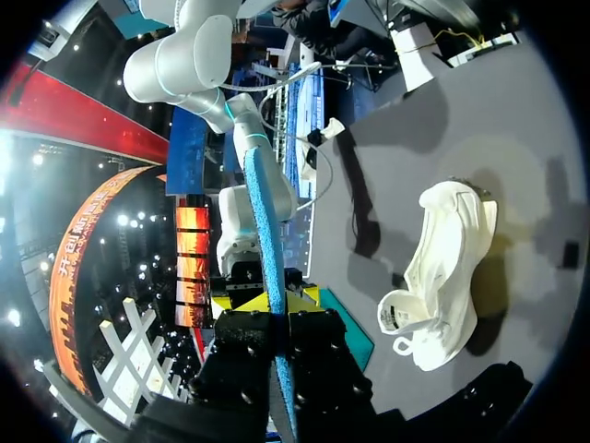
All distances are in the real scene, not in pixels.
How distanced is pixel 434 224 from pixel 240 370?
0.262m

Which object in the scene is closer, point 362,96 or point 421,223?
point 421,223

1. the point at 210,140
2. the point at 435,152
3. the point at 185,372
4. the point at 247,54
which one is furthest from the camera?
the point at 185,372

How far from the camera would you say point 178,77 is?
196 millimetres

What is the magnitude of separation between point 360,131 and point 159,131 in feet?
19.552

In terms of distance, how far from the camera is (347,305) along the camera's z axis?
583 millimetres

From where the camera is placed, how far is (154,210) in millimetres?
4807

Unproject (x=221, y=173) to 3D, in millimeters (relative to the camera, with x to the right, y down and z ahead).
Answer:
(-933, -657, 2574)

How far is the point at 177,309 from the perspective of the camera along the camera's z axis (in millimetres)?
5360

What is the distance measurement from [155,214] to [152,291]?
2403 mm

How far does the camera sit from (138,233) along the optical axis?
427.8 cm

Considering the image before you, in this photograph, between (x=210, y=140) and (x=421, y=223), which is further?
(x=210, y=140)

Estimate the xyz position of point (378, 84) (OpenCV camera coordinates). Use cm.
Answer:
(85.6, -129.6, 137.4)

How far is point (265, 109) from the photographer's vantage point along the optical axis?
2.253 metres

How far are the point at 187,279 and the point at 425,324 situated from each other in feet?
21.290

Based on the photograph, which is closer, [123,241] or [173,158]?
[173,158]

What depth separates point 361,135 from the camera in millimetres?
511

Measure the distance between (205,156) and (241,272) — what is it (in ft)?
8.133

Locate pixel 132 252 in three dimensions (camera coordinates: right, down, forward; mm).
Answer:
(-4309, 869, 4073)

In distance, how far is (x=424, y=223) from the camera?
21.3 cm

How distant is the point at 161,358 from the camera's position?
4.176 meters

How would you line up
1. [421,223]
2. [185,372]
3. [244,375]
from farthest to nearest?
[185,372] > [421,223] > [244,375]

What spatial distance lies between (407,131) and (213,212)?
19.050ft
